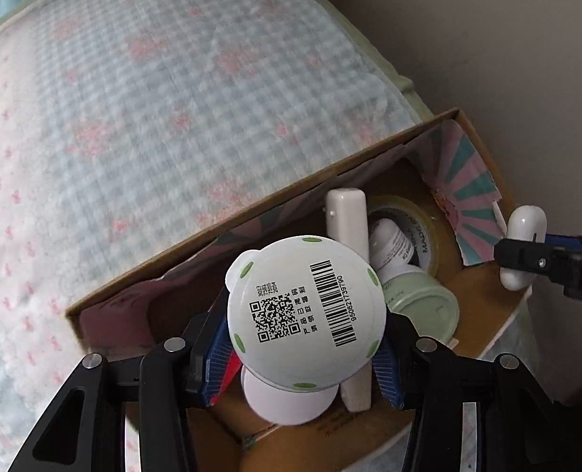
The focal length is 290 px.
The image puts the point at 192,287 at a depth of 0.229 metres.
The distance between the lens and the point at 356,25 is 0.495 metres.
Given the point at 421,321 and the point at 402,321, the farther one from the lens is the point at 421,321.
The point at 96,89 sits 0.230 metres from the camera.
